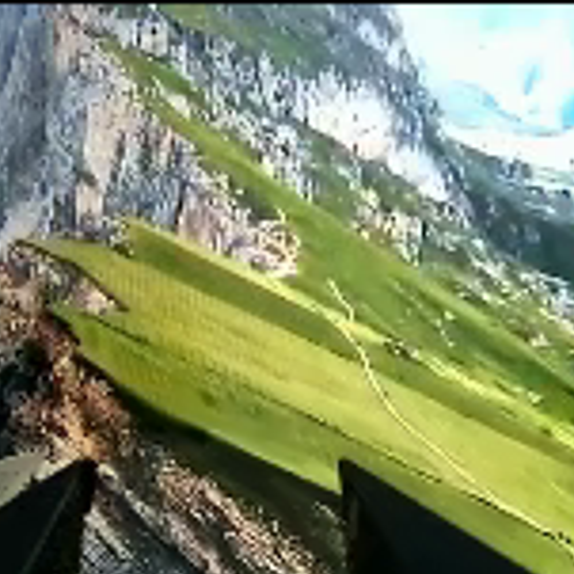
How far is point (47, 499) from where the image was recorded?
0.448 feet

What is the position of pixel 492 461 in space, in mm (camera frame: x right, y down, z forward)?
(120, 103, 522)

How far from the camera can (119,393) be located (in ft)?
1.96

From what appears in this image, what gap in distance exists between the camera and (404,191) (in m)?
0.56

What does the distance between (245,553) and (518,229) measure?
0.863 ft

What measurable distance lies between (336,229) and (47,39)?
0.26 meters

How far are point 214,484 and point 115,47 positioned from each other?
1.026 feet

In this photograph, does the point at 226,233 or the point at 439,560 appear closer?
the point at 439,560

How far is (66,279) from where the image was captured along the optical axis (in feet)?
2.02

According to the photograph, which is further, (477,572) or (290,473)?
(290,473)

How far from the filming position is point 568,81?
0.54 meters

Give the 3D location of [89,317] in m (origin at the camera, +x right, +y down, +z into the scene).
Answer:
(-0.140, 0.021, 0.609)

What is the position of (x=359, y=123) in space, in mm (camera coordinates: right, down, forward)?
(45, -103, 573)

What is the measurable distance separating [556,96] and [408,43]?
9.5 cm

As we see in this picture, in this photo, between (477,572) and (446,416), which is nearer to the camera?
(477,572)

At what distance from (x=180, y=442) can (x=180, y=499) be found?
3.9 cm

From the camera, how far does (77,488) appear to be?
0.15 metres

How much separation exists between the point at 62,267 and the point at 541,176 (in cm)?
32.2

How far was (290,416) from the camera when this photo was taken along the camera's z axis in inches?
21.99

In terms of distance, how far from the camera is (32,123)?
63.3 centimetres

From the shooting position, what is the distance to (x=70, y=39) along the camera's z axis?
630 mm
